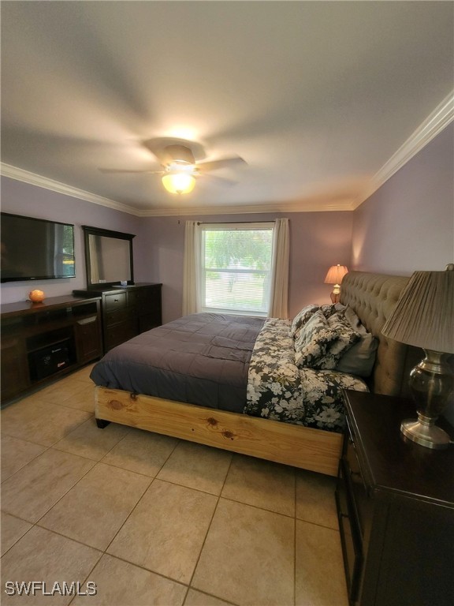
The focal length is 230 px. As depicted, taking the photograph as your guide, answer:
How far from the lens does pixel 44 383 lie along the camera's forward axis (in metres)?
2.51

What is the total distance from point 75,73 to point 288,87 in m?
1.11

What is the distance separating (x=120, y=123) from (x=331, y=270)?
2.84 metres

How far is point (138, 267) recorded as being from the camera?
4422 mm

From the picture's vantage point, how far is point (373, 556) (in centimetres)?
79

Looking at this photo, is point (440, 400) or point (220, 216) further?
point (220, 216)

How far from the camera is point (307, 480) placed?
1545mm

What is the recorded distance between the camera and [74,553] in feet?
3.67

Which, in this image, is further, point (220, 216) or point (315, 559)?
point (220, 216)

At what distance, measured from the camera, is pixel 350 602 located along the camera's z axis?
94cm

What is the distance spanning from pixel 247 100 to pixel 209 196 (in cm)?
196

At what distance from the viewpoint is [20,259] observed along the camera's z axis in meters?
2.45

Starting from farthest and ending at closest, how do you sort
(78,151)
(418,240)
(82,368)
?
(82,368) > (78,151) > (418,240)

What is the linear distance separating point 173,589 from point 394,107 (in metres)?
2.73

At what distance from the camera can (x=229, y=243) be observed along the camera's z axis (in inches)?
157

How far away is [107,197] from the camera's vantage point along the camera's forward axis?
11.2ft

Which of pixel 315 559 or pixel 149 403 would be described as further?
pixel 149 403

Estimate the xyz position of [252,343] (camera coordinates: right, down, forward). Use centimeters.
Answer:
(24, 38, 215)

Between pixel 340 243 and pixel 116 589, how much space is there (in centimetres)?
396

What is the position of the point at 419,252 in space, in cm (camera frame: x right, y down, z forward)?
(130, -34, 155)

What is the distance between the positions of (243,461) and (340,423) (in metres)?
0.74

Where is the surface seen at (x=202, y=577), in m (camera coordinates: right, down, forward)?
(-0.11, 1.25, 1.05)

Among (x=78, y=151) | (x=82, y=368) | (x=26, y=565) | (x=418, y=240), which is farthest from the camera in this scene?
(x=82, y=368)
